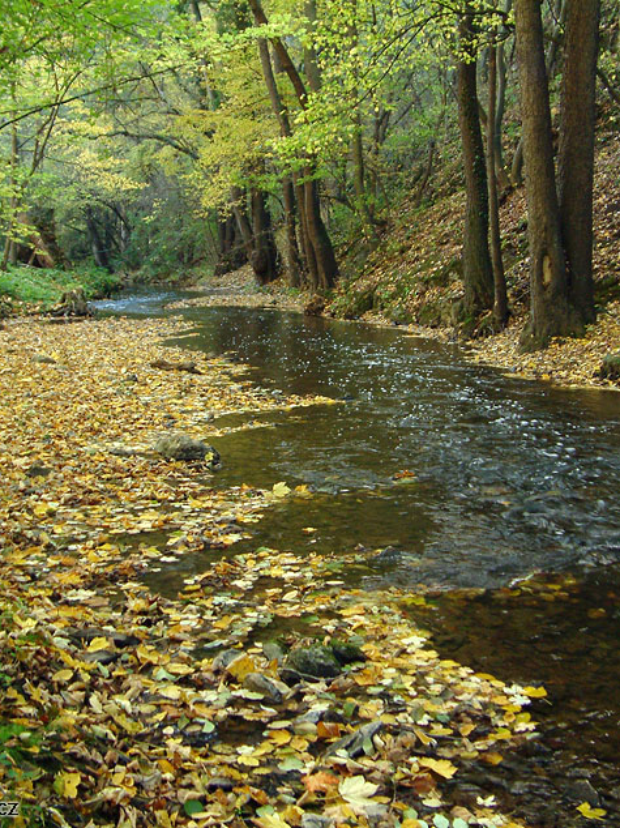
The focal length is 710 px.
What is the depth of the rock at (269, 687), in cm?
367.6
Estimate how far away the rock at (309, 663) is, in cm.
388.1
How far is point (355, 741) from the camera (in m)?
3.213
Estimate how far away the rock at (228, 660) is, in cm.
388.2
